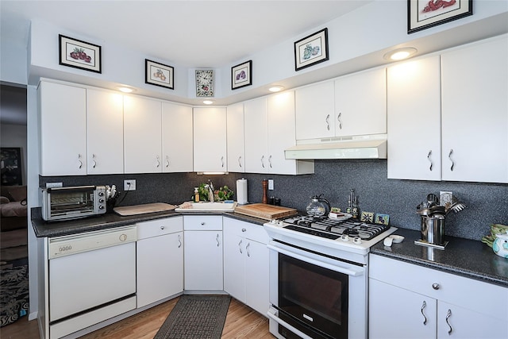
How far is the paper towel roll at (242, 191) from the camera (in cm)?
317.6
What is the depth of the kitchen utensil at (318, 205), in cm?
240.2
